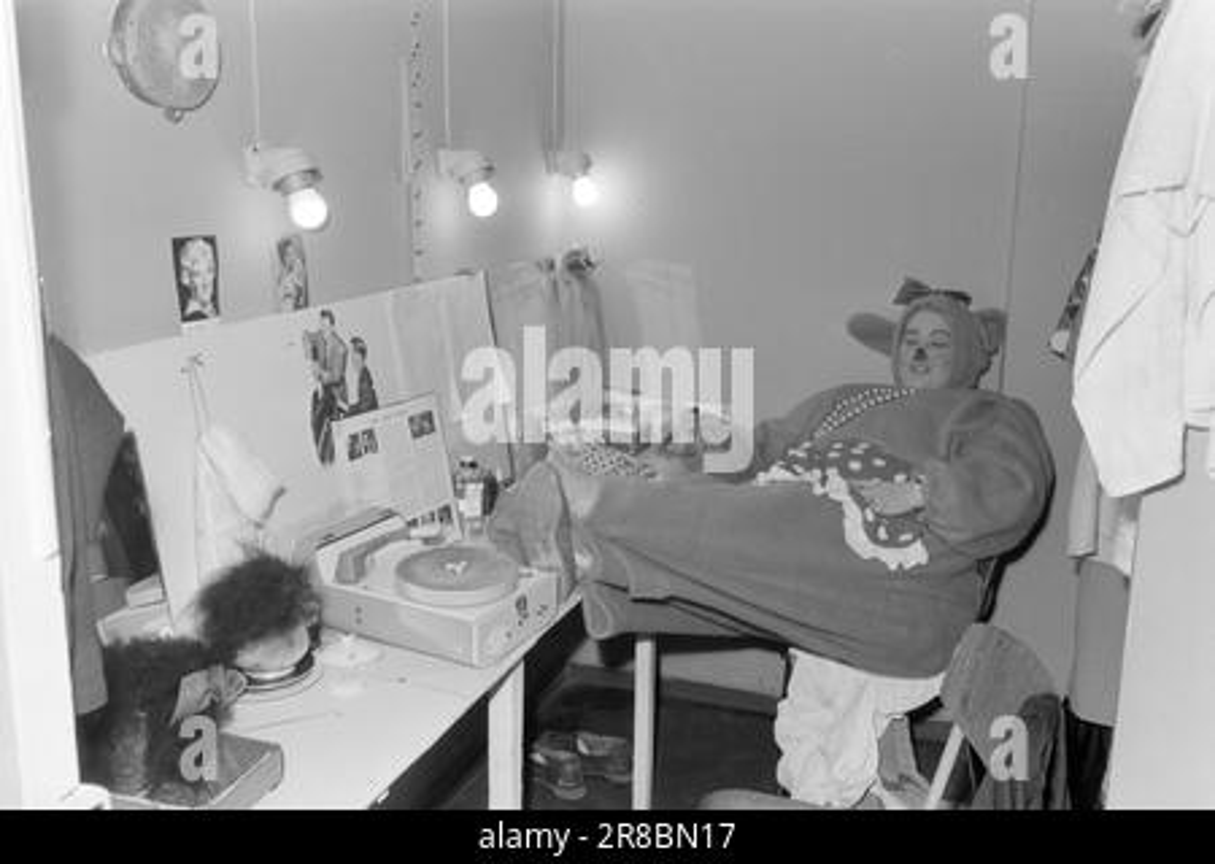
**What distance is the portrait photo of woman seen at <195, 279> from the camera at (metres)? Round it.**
The depth is 2.5 m.

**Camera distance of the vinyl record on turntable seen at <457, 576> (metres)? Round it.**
Approximately 2.6 m.

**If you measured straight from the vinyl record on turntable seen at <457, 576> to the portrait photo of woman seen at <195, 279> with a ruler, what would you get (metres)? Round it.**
The distance is about 0.6 m.

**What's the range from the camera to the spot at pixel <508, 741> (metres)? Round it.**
That's 2.5 m.

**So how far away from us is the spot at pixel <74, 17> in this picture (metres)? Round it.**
Around 2.3 m.

